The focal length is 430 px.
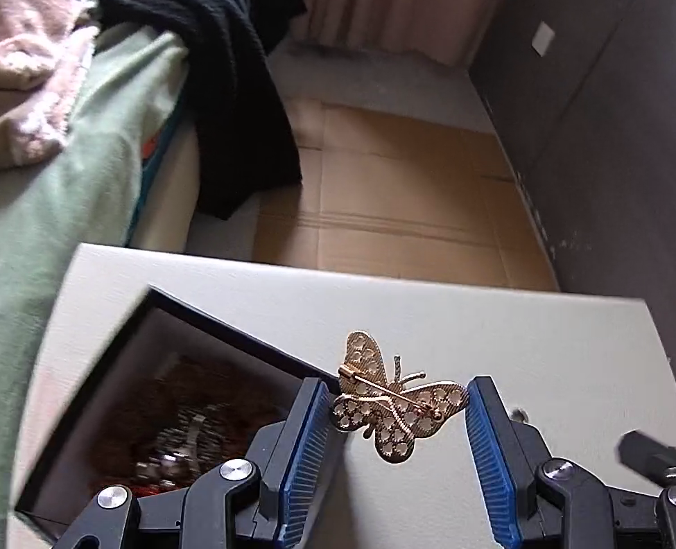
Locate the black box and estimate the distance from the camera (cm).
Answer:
(161, 407), 17.1 cm

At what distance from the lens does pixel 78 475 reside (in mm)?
141

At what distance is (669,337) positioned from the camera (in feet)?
1.835

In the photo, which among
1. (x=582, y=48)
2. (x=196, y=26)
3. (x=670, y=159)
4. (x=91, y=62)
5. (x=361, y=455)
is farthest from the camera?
(x=582, y=48)

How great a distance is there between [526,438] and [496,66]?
4.865 ft

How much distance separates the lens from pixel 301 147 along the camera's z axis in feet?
3.387

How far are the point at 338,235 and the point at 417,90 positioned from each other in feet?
2.437

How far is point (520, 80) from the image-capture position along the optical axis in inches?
43.71

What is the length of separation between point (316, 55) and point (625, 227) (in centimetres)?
113.1

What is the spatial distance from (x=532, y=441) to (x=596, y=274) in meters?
0.845

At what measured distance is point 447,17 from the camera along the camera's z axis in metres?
1.243

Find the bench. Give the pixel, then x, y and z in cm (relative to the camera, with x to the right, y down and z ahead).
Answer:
[565,351], at (15.1, 5.2, 25.4)

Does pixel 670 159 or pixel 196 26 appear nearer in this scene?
pixel 196 26

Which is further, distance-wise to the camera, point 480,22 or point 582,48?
point 480,22

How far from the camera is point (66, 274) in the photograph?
0.245m

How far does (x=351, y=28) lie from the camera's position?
128.5 centimetres

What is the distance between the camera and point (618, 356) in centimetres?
25.7

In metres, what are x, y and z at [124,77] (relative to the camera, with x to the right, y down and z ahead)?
(-0.226, -0.199, 0.366)

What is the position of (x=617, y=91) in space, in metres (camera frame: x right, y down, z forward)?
(0.582, -0.400, 0.706)
